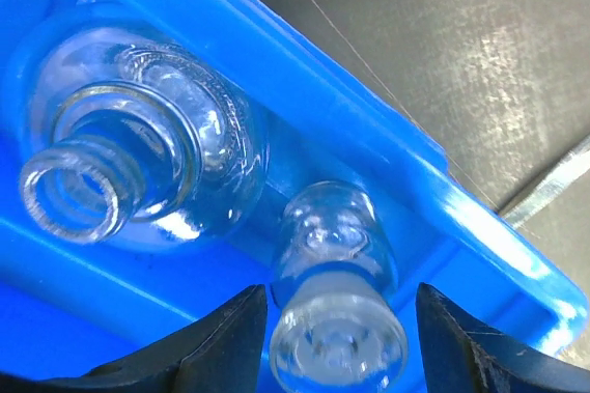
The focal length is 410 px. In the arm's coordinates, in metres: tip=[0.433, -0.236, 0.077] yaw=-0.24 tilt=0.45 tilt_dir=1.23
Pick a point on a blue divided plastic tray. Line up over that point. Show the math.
Blue divided plastic tray: pixel (79, 307)
Spot straight below the gripper: (339, 295)
Offset right in the picture ≈ -0.132 m
Offset up in the picture ≈ -0.033 m
Picture right, in the arm's axes = (cos(yaw), sin(yaw)) = (cos(-0.24), sin(-0.24)) = (0.971, -0.238)
Picture up, in the arm's axes = (-sin(yaw), cos(yaw)) = (0.238, 0.971)
Move = offset right × picture right + offset up × picture up = -0.132 × (0.971, -0.238) + (-0.033) × (0.238, 0.971) = (-0.136, -0.001) m
Target = tip + move = (0.433, -0.236) + (-0.136, -0.001) = (0.297, -0.237) m
Length of the move = √((-0.136)² + (-0.001)²) = 0.136 m
Lined up before the move (within 0.02 m)? 0.136 ≥ 0.02, so no
